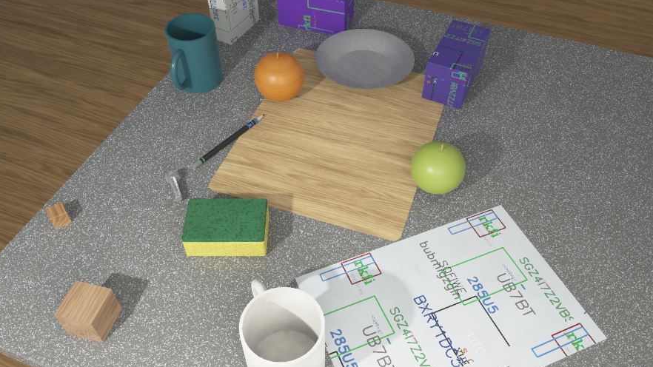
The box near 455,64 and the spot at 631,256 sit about 35.9 centimetres from each other.
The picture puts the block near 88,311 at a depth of 62.0 centimetres.
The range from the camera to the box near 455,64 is 86.1 centimetres.
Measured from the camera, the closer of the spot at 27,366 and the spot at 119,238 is the spot at 119,238.
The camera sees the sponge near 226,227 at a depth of 70.3 centimetres.
